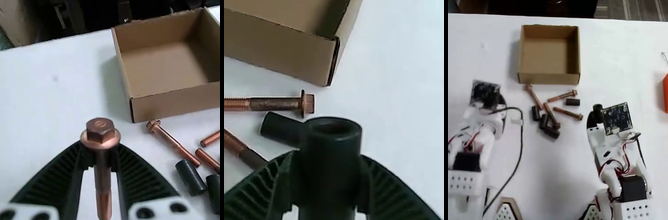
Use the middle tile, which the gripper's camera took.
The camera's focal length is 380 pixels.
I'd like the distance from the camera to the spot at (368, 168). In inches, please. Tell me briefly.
The spot at (368, 168) has a depth from the camera of 5.2 in.
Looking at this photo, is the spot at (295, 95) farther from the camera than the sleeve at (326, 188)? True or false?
true
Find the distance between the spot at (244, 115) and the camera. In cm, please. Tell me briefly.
The camera sees the spot at (244, 115) at a depth of 27.8 cm.
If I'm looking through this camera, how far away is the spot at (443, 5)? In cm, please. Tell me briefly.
The z-distance from the camera to the spot at (443, 5) is 38.9 cm.
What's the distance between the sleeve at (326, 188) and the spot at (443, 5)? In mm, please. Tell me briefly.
As the crow flies, the sleeve at (326, 188) to the spot at (443, 5) is 313 mm.
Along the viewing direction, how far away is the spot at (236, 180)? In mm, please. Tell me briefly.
The spot at (236, 180) appears at a camera distance of 248 mm.
